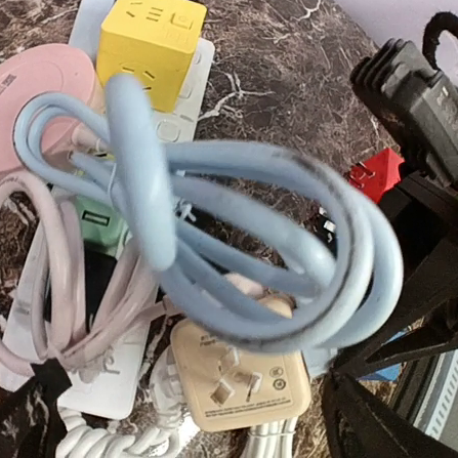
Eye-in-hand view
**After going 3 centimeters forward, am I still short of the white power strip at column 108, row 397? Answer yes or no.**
Yes

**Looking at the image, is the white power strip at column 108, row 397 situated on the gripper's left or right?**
Left

